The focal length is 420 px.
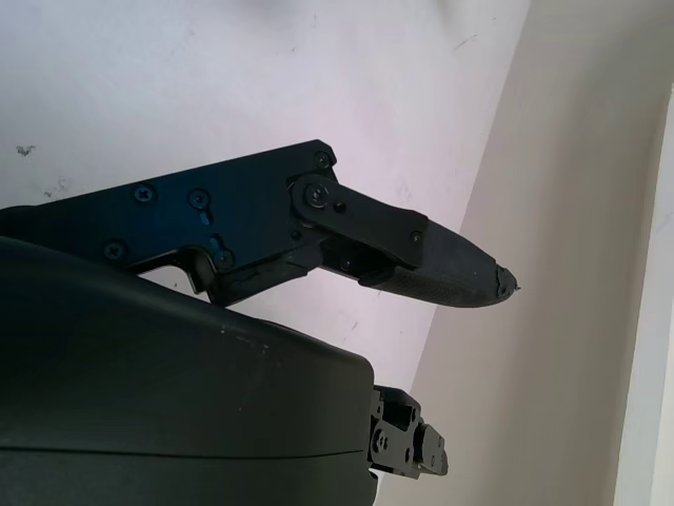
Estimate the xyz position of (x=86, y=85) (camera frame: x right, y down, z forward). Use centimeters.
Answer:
(-11.0, -7.2, 17.4)

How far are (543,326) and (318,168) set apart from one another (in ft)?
1.700

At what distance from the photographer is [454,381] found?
1.742ft

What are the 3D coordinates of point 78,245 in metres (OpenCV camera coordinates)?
(-0.043, -0.001, 0.066)

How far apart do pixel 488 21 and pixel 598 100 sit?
8.22 inches

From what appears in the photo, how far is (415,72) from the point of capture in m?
0.436

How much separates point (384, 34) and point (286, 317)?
268 millimetres

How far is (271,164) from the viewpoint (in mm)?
84

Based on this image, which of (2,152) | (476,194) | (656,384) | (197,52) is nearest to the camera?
(2,152)

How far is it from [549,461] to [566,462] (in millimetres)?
17

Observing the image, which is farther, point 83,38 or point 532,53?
point 532,53

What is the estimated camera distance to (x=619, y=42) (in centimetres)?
65.0

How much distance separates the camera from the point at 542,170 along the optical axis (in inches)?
23.92

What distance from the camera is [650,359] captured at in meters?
0.444

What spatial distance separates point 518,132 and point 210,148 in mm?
552

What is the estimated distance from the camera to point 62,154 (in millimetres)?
170

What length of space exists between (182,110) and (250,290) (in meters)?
0.168

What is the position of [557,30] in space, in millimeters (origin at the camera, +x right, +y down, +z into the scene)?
(357, -378, 691)

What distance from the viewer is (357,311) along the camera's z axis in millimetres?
401

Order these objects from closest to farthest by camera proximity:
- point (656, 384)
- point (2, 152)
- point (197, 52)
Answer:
point (2, 152)
point (197, 52)
point (656, 384)

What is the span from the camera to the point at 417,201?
18.77 inches

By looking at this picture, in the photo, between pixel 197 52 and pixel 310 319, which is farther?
pixel 310 319

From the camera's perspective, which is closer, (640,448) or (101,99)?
(101,99)
